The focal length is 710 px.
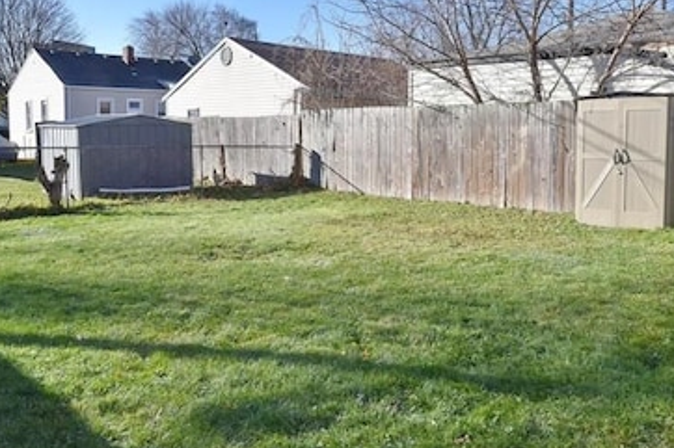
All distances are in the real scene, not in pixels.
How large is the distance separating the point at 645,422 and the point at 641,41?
10702 millimetres

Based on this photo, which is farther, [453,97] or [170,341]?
[453,97]

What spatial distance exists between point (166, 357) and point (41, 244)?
15.1 feet

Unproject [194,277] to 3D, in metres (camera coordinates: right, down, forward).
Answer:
(-1.17, 0.44, 5.86)

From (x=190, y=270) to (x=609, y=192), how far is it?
16.9 ft

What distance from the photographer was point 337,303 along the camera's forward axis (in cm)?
490

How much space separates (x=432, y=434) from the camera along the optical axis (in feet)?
9.16

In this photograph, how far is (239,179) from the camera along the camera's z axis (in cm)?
1495

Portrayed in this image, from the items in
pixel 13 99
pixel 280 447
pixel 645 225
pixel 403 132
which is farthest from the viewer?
pixel 13 99

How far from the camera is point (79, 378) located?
359 cm

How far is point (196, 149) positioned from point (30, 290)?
10322 mm

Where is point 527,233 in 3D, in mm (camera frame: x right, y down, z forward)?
(2227, 106, 8176)

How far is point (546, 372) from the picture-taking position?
3.39m

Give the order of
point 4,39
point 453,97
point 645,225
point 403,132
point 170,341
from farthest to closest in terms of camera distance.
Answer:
point 4,39 > point 453,97 > point 403,132 > point 645,225 > point 170,341

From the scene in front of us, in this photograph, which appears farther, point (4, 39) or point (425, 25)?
point (4, 39)

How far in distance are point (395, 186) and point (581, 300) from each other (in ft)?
23.8

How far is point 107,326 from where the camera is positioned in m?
4.47

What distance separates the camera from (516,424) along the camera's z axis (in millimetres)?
2825

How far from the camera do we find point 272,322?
4.45 meters

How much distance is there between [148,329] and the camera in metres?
4.36

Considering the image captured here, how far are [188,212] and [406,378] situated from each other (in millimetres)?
7809

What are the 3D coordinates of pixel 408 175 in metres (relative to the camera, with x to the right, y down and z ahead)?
(1.20, -0.81, 11.74)
